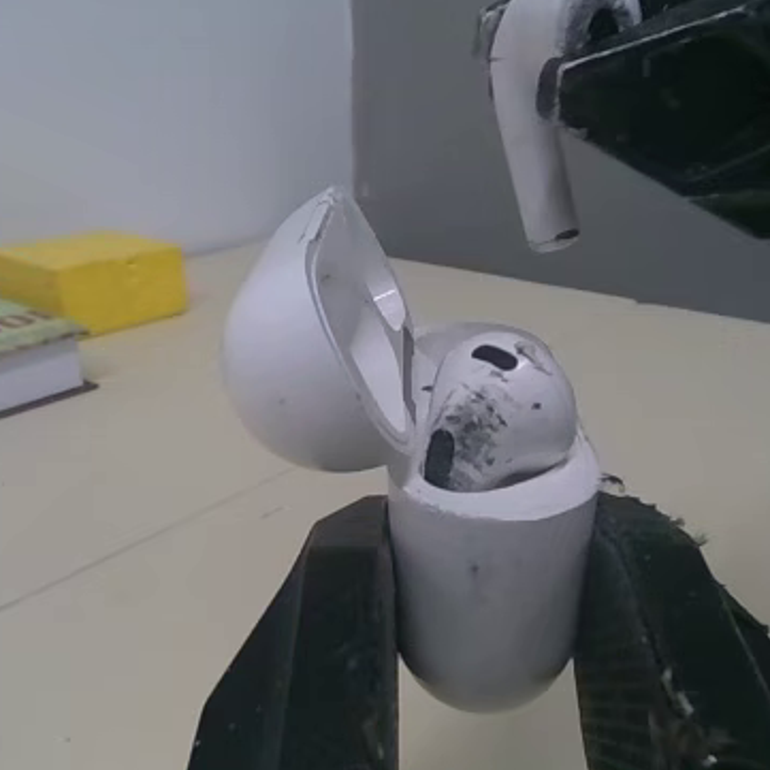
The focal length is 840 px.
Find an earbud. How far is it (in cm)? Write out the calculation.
Position in the image: (504, 408)
Endpoints: (500, 331), (500, 487)
Apparent size = 487 - 331 = 156 px
Real size ≈ 1.5 cm
Depth = focal length * real size / apparent size = 840 * 1.5 / 156 = 8.1 cm
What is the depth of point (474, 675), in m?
0.081
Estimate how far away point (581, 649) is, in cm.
8.1
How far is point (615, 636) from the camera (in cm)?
7.2
